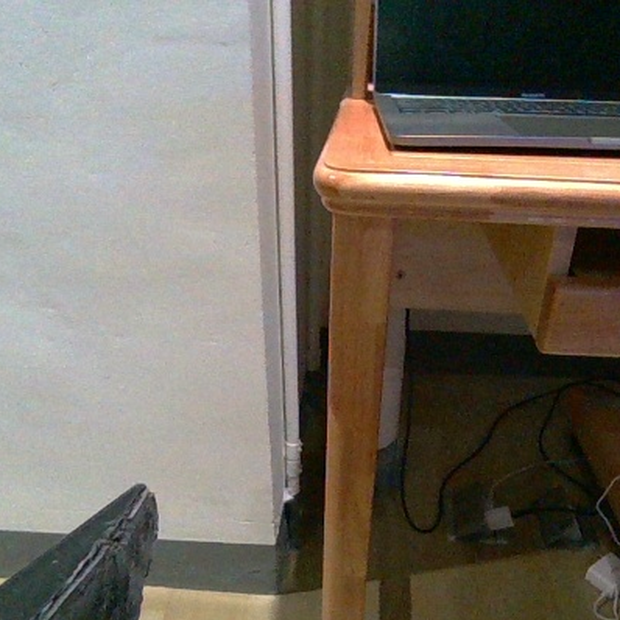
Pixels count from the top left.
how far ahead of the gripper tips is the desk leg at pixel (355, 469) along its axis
The desk leg at pixel (355, 469) lies ahead of the gripper tips, along the gripper axis, by 12 in.
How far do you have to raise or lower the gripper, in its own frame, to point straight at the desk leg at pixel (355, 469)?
The gripper's vertical error to the desk leg at pixel (355, 469), expressed in its own frame, is 9 in down.
